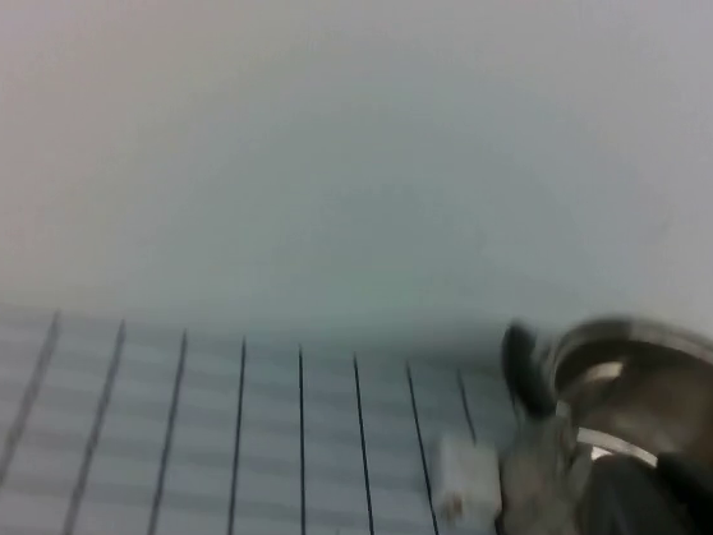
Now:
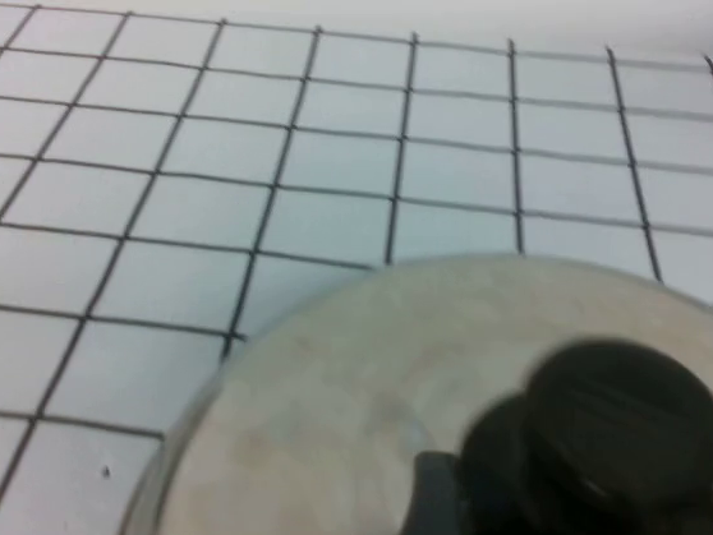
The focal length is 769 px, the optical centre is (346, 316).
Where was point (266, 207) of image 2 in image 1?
[165, 463]
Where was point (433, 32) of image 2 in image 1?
[263, 327]
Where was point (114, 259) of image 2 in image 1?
[76, 507]
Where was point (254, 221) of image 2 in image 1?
[159, 475]
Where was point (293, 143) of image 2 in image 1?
[178, 412]
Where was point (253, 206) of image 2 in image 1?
[158, 463]
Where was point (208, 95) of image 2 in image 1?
[119, 372]
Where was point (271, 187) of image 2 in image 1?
[167, 447]
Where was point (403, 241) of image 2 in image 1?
[249, 487]
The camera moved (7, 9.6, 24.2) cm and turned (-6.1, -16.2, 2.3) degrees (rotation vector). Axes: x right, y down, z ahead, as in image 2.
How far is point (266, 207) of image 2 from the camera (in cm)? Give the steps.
Same point in image 1: (165, 463)
Lens distortion: small
With the camera's turn undone = (165, 463) rotated by (6.1, 16.2, -2.3) degrees = (391, 379)
Shift in y = 379 - 207 = 172 px
Pixels from centre = 379 - 316 = 63 px
Depth = (focal length × move down - pixels from centre × move ahead) / shift = (769 × 9.6 - 63 × 24.2) / 172 = (7382.4 - 1524.6) / 172 = 5857.8 / 172 = 34.1 cm
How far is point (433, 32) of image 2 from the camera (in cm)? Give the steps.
Same point in image 1: (263, 327)
Lens distortion: small
With the camera's turn undone = (263, 327) rotated by (6.1, 16.2, -2.3) degrees = (481, 243)
Shift in y = 243 - 32 = 211 px
Pixels from centre = 243 - 316 = -73 px
Depth = (focal length × move down - pixels from centre × move ahead) / shift = (769 × 9.6 - (-73) × 24.2) / 211 = (7382.4 - (-1766.6)) / 211 = 9149 / 211 = 43.4 cm
